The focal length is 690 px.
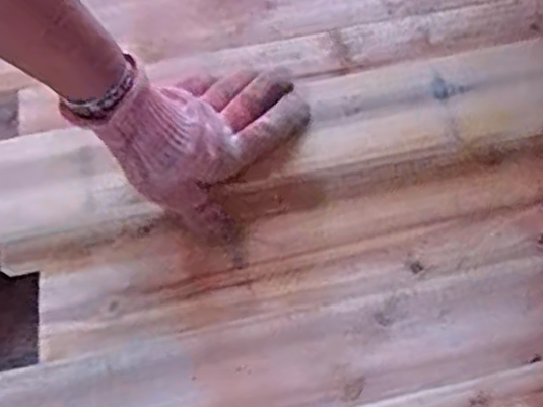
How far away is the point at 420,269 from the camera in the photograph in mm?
511

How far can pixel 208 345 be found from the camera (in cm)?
51.4

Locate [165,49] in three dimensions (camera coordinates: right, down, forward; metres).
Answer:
(-0.088, -0.133, 0.643)

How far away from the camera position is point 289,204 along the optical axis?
1.780 ft

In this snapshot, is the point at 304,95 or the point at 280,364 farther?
the point at 304,95

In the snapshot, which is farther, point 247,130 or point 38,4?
point 247,130

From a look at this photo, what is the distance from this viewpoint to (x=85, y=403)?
51.3 centimetres

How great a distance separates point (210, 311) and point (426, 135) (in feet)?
0.709

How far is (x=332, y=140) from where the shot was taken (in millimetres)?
558

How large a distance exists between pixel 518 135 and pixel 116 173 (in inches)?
12.66

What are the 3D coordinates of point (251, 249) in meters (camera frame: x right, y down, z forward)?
(-0.014, 0.035, 0.535)

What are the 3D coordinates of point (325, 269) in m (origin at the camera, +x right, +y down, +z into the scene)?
(0.041, 0.050, 0.522)

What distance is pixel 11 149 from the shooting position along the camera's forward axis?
1.973 feet

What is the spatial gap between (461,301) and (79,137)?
33.1cm

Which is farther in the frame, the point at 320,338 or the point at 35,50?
the point at 320,338

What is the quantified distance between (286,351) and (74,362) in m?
0.154

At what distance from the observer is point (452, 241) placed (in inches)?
20.29

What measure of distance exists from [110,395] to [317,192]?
0.210m

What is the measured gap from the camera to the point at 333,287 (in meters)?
0.515

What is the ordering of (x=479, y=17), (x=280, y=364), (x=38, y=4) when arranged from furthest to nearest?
(x=479, y=17)
(x=280, y=364)
(x=38, y=4)

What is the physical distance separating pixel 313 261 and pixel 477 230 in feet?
0.421

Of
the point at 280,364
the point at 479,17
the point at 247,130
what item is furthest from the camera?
the point at 479,17

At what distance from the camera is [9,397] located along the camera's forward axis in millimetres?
519
